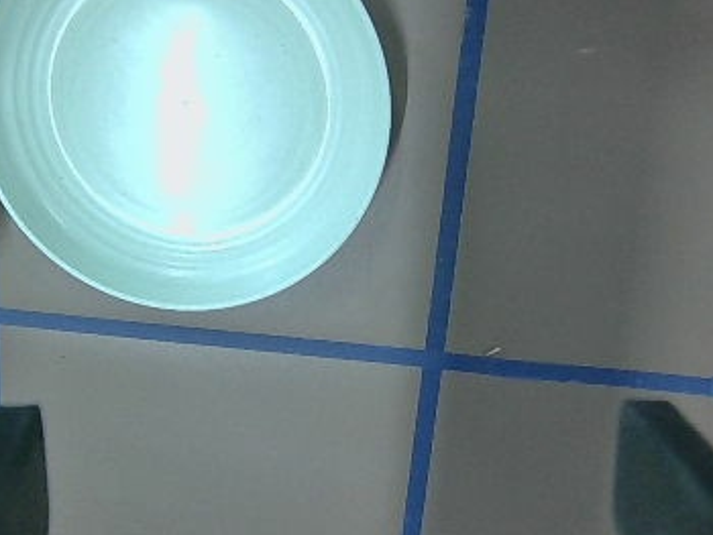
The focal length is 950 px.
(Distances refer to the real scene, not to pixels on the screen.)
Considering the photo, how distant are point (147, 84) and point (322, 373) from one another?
0.175m

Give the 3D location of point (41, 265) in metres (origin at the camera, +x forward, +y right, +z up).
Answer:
(0.487, -0.164, 0.001)

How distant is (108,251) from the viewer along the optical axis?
0.468 meters

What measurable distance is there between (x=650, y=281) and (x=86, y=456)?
0.313 metres

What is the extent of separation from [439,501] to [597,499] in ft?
0.270

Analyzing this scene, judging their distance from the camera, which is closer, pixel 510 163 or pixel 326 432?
pixel 510 163

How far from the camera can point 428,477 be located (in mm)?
527

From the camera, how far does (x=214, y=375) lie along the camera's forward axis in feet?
1.667

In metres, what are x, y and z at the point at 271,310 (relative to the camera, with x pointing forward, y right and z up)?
(0.493, -0.044, -0.022)

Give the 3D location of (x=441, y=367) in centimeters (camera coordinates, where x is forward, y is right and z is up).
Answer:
(50.1, 4.3, -5.1)

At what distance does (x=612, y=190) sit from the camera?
1.515 ft

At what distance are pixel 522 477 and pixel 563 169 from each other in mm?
170

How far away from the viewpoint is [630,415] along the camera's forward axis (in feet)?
0.485

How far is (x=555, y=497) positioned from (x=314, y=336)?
0.508ft

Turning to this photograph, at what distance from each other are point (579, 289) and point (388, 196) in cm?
10.5

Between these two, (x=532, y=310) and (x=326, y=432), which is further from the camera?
(x=326, y=432)

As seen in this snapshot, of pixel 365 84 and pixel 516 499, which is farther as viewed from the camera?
pixel 516 499

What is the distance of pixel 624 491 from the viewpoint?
14.9cm

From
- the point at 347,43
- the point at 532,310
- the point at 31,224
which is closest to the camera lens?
the point at 347,43

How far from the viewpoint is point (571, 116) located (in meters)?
0.448

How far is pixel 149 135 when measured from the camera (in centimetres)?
45.1

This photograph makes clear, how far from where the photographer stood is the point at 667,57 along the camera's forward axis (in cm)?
43.7

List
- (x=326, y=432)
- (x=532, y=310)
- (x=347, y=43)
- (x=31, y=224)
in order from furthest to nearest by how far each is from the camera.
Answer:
(x=326, y=432) > (x=532, y=310) > (x=31, y=224) > (x=347, y=43)
